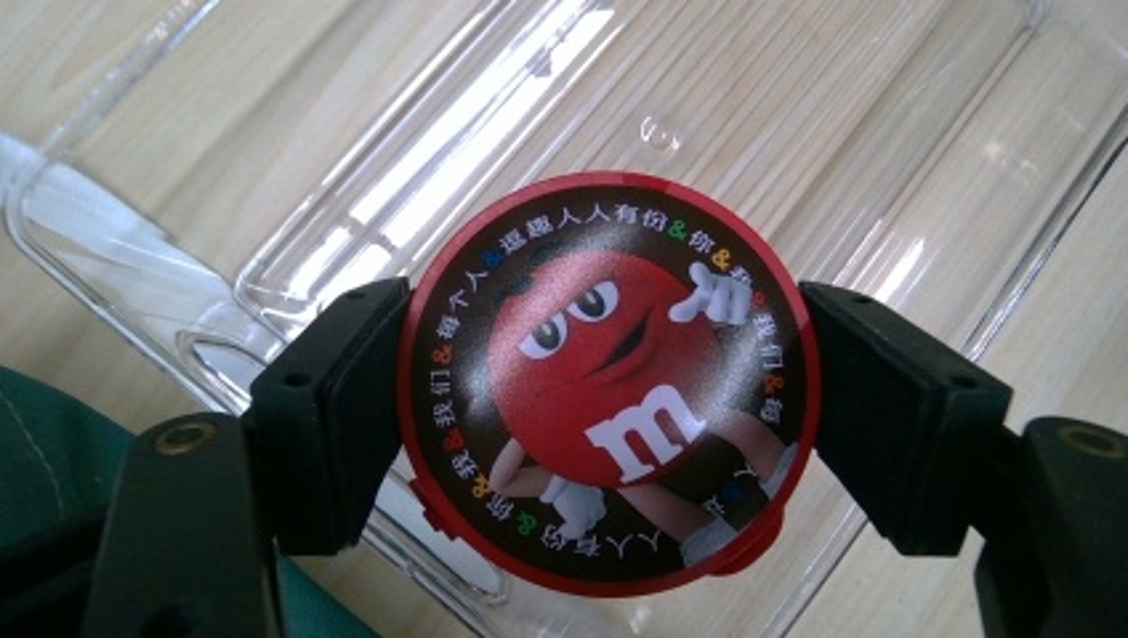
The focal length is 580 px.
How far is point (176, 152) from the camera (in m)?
0.189
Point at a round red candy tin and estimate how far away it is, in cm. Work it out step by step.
Location: (607, 357)
Opposite edges: (609, 174), (609, 594)
Size in pixels = 594 - 174 = 420 px
True size ≈ 5.4 cm
Depth = focal length · true size / size in pixels = 580 · 5.4 / 420 = 7.5 cm
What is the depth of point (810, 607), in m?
0.176
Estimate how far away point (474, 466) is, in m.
0.073
